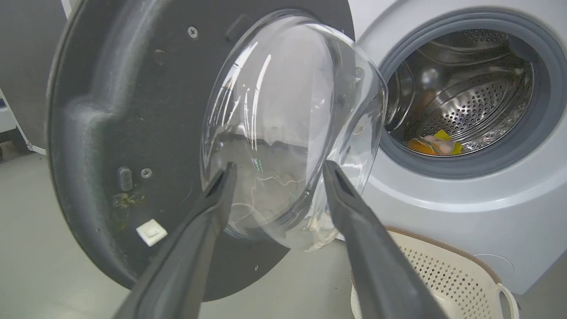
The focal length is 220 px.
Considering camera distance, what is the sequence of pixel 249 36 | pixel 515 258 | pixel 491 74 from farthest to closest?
pixel 491 74
pixel 515 258
pixel 249 36

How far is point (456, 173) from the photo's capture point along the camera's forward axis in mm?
481

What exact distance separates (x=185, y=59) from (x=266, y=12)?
0.309 ft

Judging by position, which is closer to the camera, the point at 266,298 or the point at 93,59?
the point at 93,59

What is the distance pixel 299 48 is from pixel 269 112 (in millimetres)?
72

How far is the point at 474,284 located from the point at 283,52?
67.5 centimetres

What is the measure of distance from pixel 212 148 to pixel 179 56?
0.074 m

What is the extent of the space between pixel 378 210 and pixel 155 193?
0.567 meters

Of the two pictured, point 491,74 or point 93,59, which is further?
point 491,74

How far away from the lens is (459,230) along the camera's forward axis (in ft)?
1.692

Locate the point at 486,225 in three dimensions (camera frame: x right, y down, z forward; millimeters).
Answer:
(472, 164, 482)

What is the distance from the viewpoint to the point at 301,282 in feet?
2.009

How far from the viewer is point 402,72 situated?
749 mm

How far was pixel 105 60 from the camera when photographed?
129 mm

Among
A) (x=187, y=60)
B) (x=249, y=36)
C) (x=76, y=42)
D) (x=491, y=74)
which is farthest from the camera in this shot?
(x=491, y=74)

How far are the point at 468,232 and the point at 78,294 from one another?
105.9 cm

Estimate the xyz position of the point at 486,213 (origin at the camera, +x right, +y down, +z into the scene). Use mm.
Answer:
(461, 135, 472)

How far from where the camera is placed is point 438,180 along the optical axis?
50.5 centimetres

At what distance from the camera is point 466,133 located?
685 mm

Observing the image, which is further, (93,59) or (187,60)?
(187,60)

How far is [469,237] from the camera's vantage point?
511 millimetres

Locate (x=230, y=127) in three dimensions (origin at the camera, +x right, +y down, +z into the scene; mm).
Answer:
(-44, -23, 184)

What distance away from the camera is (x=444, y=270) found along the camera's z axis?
54.0 centimetres
